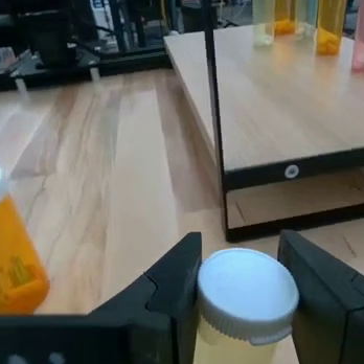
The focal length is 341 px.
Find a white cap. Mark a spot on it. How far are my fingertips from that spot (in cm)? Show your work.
Where the fingertips would meet: pixel (235, 244), depth ~ 10.9 cm
White cap: pixel (248, 295), depth ~ 8.2 cm
Ahead = object depth - fingertip depth = 8.2 - 10.9 = -2.7 cm
Right of the fingertips ~ 0.1 cm
Down from the fingertips ~ 0.8 cm
Total distance = sqrt(ahead**2 + right**2 + down**2) = sqrt((-2.7)**2 + 0.1**2 + 0.8**2) = 2.8 cm
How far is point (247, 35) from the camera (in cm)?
44.4
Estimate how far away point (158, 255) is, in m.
0.19
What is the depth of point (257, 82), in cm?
27.8
